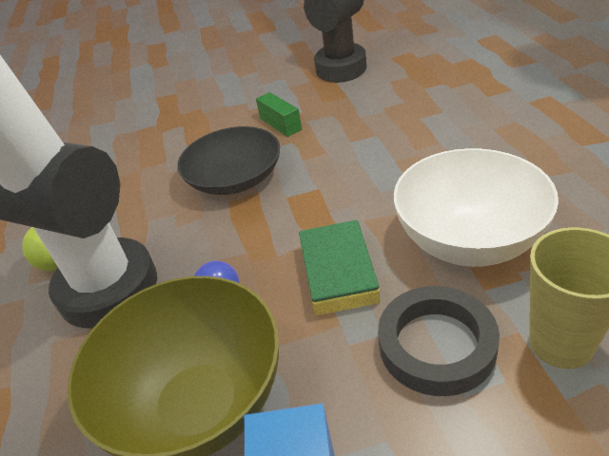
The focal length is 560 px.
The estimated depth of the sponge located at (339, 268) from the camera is 597 millimeters.
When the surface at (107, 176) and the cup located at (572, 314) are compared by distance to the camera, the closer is the cup located at (572, 314).
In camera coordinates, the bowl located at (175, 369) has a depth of 558 millimeters.
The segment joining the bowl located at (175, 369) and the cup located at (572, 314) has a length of 366 millimeters.
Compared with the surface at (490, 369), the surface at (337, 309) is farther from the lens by 81 millimeters.
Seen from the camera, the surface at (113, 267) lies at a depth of 613 millimeters.
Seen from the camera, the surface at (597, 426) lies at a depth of 463 millimeters.
